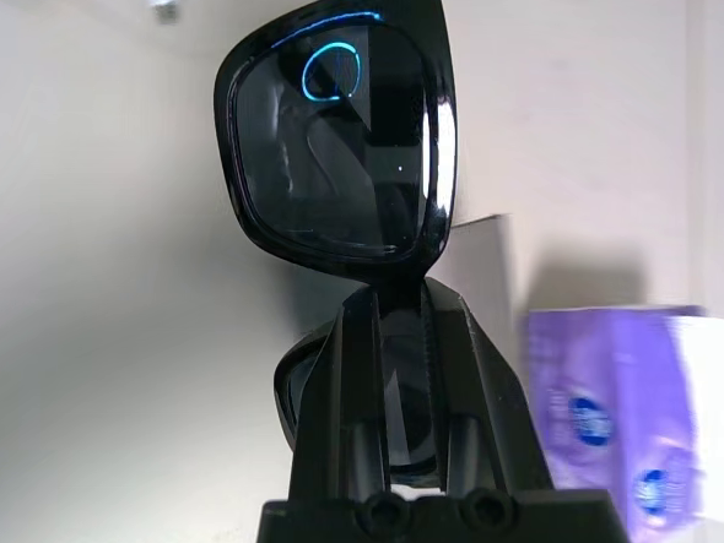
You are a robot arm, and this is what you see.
Given the point at (577, 445) and the point at (507, 140), the farther one from the lens is the point at (507, 140).
The distance of the point at (252, 124) from the point at (507, 140) is about 23.1cm.
The distance from the camera to the point at (481, 76) is 30.5cm.
The range from the camera to the point at (252, 124) is 11.9cm.
